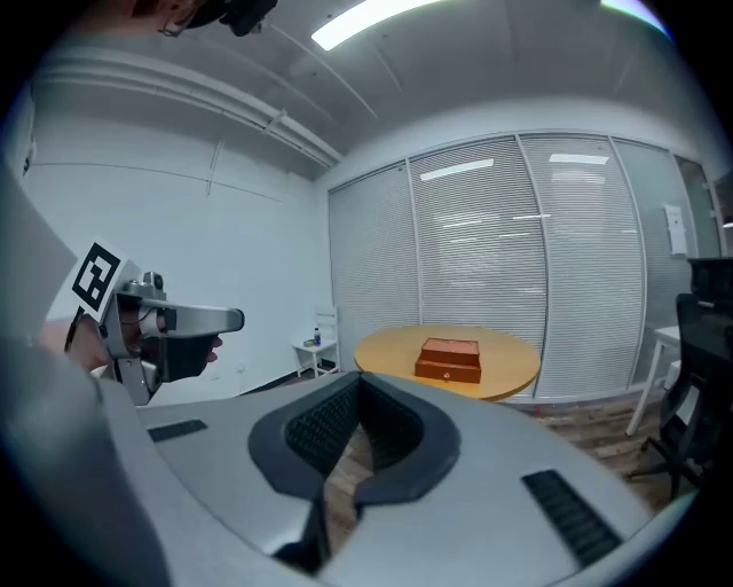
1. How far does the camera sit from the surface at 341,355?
216.3 centimeters
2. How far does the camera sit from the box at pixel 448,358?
67.2 centimeters
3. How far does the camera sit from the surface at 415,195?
154.9 centimeters
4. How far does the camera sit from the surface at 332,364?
223.5 centimeters
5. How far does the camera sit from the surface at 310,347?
184.3 centimeters
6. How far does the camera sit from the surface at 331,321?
213.7 centimeters
